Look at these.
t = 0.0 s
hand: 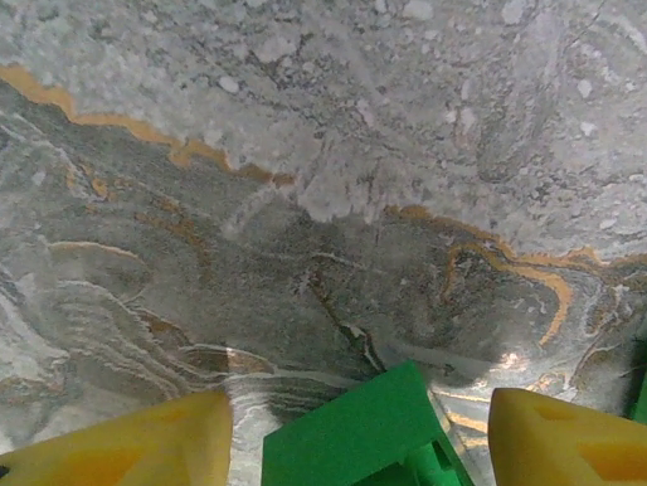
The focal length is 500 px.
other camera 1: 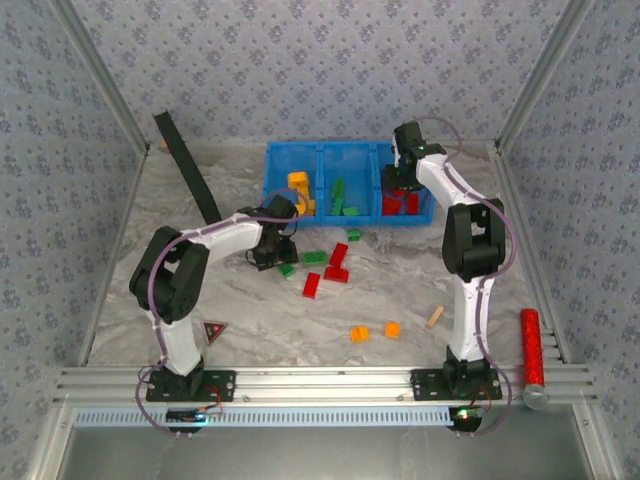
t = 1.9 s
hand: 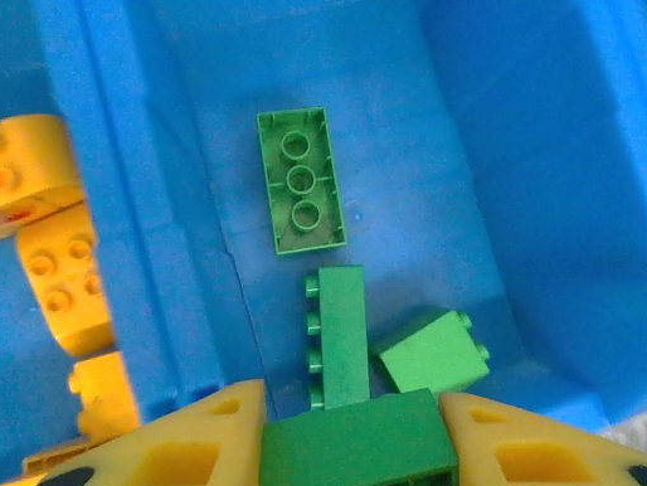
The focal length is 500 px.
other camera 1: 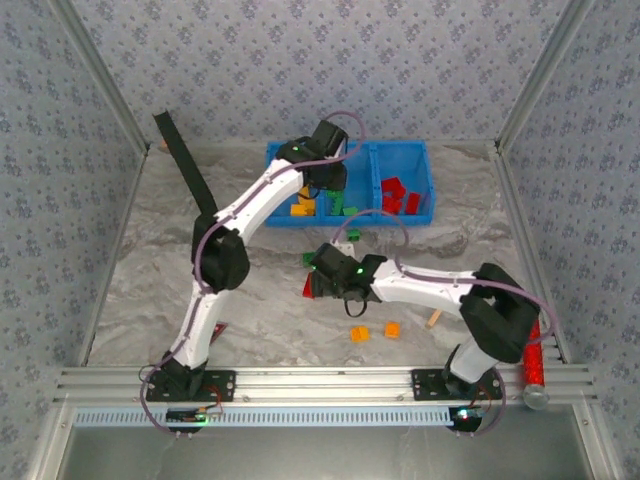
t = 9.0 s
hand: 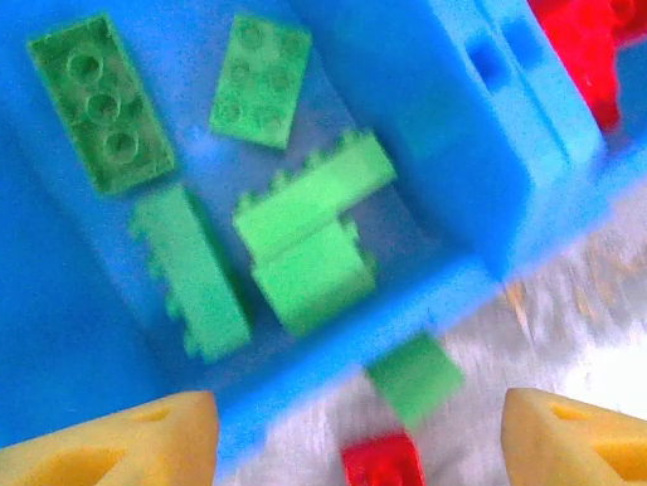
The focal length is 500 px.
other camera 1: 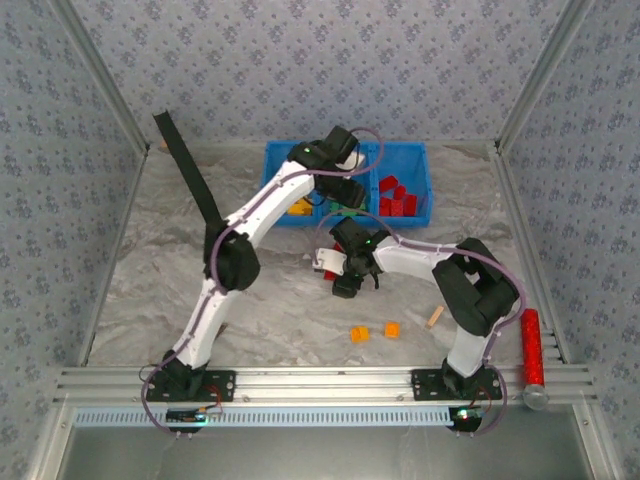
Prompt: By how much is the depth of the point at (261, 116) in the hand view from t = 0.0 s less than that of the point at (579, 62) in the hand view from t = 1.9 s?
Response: 75 mm

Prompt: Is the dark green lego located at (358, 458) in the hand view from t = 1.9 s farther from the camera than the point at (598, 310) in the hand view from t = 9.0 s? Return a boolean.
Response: false

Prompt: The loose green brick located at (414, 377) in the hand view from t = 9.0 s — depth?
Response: 199 mm

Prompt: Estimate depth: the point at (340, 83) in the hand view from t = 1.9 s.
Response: 249 mm

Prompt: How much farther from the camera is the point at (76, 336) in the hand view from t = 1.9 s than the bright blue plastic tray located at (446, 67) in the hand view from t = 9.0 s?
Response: 90 mm

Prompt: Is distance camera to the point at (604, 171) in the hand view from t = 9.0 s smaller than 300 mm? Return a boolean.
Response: true

